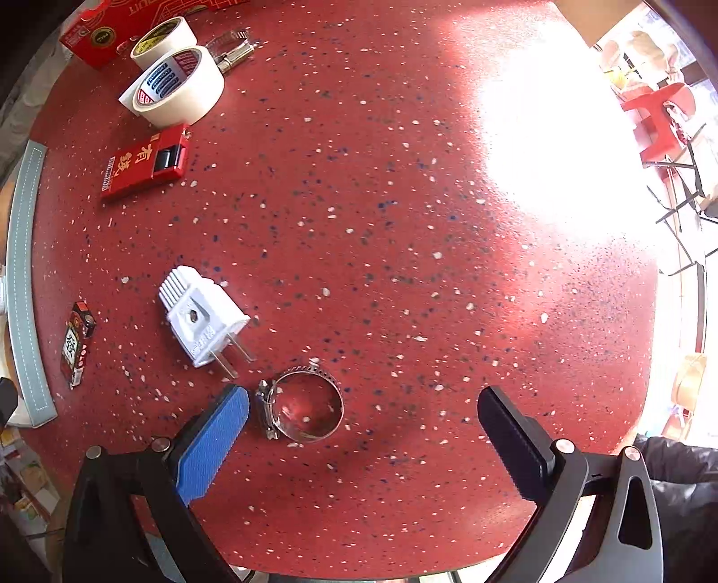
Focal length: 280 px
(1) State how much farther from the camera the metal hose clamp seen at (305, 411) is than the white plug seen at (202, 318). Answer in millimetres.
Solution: approx. 21 millimeters
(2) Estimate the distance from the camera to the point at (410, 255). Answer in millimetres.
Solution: approx. 125 millimeters
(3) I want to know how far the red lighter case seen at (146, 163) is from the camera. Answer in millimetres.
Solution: approx. 105 millimeters
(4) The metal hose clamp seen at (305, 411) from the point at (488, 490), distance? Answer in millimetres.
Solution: approx. 126 millimeters
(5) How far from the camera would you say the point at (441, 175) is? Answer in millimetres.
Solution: approx. 123 millimeters
